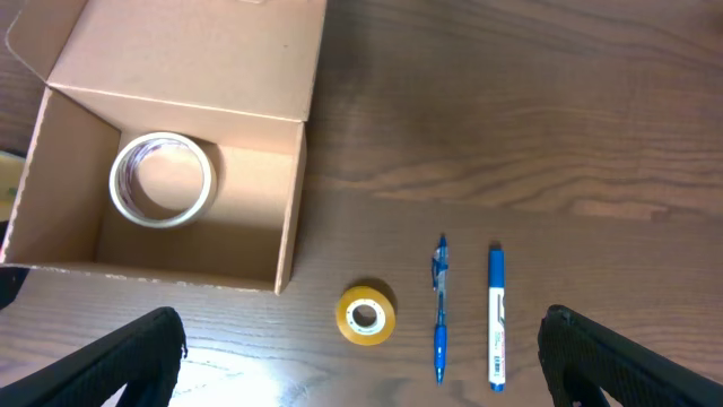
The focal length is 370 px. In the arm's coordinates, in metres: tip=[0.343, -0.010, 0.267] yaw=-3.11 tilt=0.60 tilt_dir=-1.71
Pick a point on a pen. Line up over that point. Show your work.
Pen: at (440, 311)
Going straight down, the gripper lands at: (327, 281)
Error right in the picture: about 0.115 m
Error up in the picture: about -0.030 m
Picture right, in the arm's axes = (cos(yaw), sin(yaw)) = (cos(-3.11), sin(-3.11)) = (-1.000, -0.032)
Picture up, in the arm's axes = (-sin(yaw), cos(yaw)) = (0.032, -1.000)
Move = error right * picture right + error up * picture up = 0.115 * (-1.000, -0.032) + (-0.030) * (0.032, -1.000) = (-0.116, 0.026) m
New position = tip + move = (0.343, -0.010) + (-0.116, 0.026) = (0.227, 0.016) m
Distance to move = sqrt((-0.116)^2 + 0.026^2) = 0.119 m
Already lined up (within 0.02 m)? 0.119 >= 0.02, so no
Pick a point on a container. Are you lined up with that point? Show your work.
Container: at (68, 244)
Going straight down, the gripper lands at: (327, 281)
Error right in the picture: about -0.224 m
Error up in the picture: about 0.032 m
Picture right, in the arm's axes = (cos(yaw), sin(yaw)) = (cos(-3.11), sin(-3.11)) = (-1.000, -0.032)
Picture up, in the arm's axes = (-sin(yaw), cos(yaw)) = (0.032, -1.000)
Move = error right * picture right + error up * picture up = -0.224 * (-1.000, -0.032) + 0.032 * (0.032, -1.000) = (0.225, -0.025) m
New position = tip + move = (0.343, -0.010) + (0.225, -0.025) = (0.568, -0.035) m
Distance to move = sqrt(0.225^2 + (-0.025)^2) = 0.226 m
Lined up (within 0.02 m)? 0.226 >= 0.02, so no
